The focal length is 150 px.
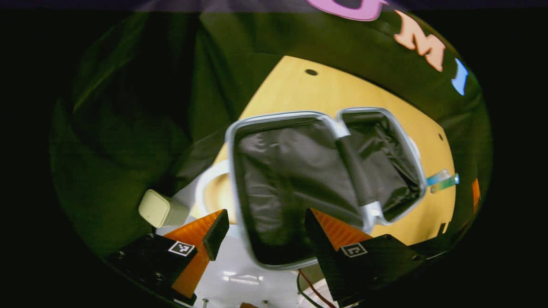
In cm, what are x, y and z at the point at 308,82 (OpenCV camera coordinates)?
(12.5, -28.5, 46.4)

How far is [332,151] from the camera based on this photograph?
277mm

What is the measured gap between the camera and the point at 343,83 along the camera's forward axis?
19.32 inches

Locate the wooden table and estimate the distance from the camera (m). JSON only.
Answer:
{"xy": [306, 93], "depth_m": 0.431}

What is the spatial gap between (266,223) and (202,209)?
0.124m

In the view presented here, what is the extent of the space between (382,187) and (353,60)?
1.848 ft

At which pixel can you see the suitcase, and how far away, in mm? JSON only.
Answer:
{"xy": [297, 177], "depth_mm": 253}

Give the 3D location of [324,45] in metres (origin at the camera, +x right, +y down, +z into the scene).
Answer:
(0.212, -0.494, 0.431)

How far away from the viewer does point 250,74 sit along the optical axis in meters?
0.702

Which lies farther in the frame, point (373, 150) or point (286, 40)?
point (286, 40)

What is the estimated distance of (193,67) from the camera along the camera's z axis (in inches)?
20.46

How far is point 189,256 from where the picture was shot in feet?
0.175

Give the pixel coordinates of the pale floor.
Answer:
(254,281)

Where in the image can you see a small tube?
(442,181)

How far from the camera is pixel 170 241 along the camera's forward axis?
61mm

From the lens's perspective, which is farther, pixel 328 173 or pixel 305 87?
pixel 305 87

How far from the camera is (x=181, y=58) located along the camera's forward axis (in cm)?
42.5

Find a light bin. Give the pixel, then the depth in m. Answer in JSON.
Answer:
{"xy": [158, 208], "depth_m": 0.543}

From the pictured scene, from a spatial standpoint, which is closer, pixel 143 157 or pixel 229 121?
pixel 143 157

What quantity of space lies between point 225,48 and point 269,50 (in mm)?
217

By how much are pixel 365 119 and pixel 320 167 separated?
0.226 meters

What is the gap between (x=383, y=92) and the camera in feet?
1.692
